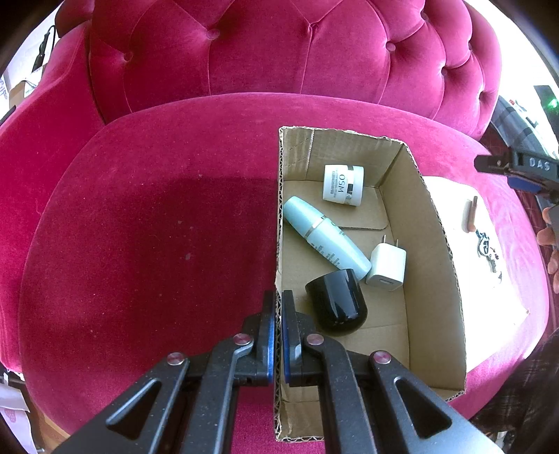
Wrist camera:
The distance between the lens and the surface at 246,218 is 22.0 centimeters.
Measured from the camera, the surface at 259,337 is 7.9 centimeters away.
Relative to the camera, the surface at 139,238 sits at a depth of 19.9 centimeters.
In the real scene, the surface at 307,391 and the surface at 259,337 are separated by 10.3 centimeters, point to point.
